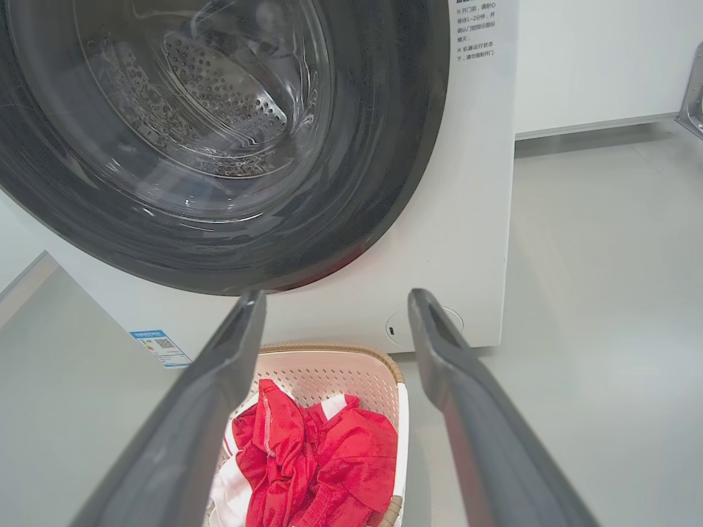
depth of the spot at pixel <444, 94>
31.9 cm

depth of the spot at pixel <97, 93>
38.9 cm

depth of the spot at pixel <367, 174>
37.0 cm

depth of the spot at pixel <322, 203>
39.6 cm

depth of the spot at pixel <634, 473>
40.7 cm

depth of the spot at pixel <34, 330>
98.7 cm

